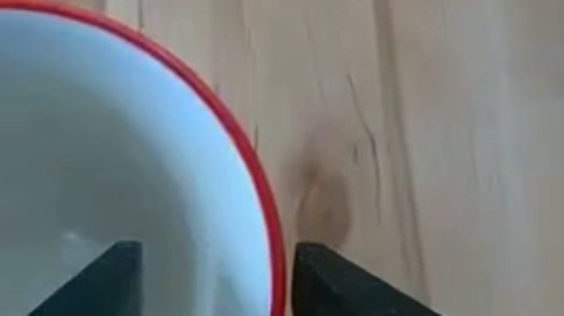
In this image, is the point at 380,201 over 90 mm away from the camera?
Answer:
Yes
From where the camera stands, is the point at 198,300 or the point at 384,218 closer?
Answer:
point at 198,300
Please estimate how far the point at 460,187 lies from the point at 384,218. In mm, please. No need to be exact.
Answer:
28
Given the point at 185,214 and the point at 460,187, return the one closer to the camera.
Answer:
point at 185,214
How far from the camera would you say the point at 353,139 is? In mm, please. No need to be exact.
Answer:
222
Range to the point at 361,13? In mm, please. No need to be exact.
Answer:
233
